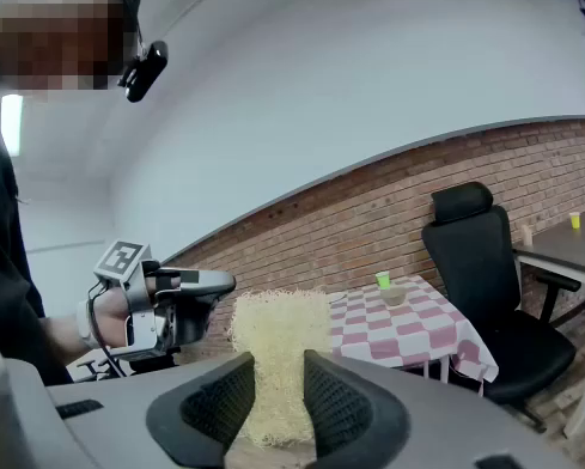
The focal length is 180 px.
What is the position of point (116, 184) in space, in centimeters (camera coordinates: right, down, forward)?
(-270.7, -89.2, 211.5)

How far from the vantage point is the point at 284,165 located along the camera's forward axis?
44.72 inches

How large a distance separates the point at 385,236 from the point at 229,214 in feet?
3.516

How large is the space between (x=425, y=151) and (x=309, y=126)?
0.722 m

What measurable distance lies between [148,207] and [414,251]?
2.497m

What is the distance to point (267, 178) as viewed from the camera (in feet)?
3.866

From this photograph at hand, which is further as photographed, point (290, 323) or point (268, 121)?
point (268, 121)

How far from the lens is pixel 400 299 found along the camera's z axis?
0.680 meters

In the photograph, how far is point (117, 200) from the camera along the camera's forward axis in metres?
2.098

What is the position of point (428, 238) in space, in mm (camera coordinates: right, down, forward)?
(715, 2, 847)

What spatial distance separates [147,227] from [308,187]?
6.130 feet

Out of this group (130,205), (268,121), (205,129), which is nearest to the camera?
(268,121)

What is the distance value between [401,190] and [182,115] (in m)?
2.005

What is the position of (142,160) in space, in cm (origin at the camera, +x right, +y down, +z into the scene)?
(-179.0, -97.2, 177.5)

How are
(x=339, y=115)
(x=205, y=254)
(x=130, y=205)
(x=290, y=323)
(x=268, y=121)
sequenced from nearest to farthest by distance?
(x=290, y=323), (x=339, y=115), (x=268, y=121), (x=205, y=254), (x=130, y=205)

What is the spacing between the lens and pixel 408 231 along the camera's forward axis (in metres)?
1.012

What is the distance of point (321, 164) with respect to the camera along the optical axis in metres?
1.054

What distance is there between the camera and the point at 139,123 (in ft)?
5.939

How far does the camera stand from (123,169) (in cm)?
200.2

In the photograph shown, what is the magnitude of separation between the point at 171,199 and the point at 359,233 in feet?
5.490

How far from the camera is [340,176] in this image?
1156 millimetres

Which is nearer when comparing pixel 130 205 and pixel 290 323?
pixel 290 323

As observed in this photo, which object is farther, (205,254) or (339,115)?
(205,254)
